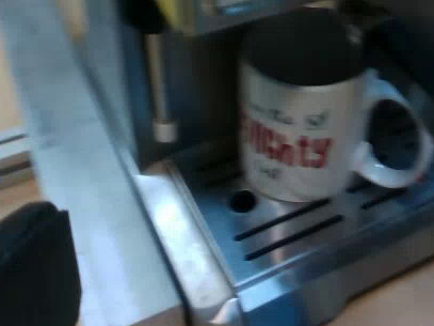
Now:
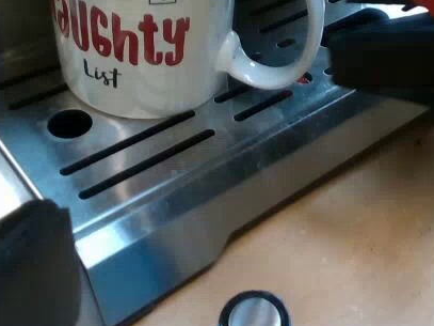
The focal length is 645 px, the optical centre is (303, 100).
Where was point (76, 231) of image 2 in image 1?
[240, 284]
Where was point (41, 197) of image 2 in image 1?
[218, 257]
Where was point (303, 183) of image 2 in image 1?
[411, 262]
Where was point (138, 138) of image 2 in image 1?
[289, 216]
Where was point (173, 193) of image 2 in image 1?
[310, 263]
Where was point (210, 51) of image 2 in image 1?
[346, 158]
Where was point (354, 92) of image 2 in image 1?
out of view
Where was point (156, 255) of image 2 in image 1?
[295, 307]
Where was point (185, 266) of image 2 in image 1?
[315, 317]
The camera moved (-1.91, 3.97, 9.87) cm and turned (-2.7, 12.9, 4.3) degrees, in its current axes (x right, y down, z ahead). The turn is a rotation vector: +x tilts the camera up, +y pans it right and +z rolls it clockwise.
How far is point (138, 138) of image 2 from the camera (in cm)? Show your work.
Same point in image 1: (289, 216)
Lens distortion: small
With the camera's turn undone = (289, 216) rotated by (2.7, -12.9, -4.3) degrees = (149, 194)
Disparity in y = 194 − 138 = 56 px
Pixels from centre = 194 − 100 = 94 px
Depth = (focal length × move down − pixels from centre × move ahead) / disparity = (645 × 3.97 − 94 × 9.87) / 56 = (2560.65 − 927.78) / 56 = 1632.87 / 56 = 29.2 cm
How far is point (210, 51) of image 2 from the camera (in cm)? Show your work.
Same point in image 1: (346, 158)
Lens distortion: small
With the camera's turn undone = (346, 158) rotated by (2.7, -12.9, -4.3) degrees = (203, 130)
Disparity in y = 130 − 51 = 79 px
Pixels from centre = 130 − 100 = 30 px
Depth = (focal length × move down − pixels from centre × move ahead) / disparity = (645 × 3.97 − 30 × 9.87) / 79 = (2560.65 − 296.1) / 79 = 2264.55 / 79 = 28.7 cm
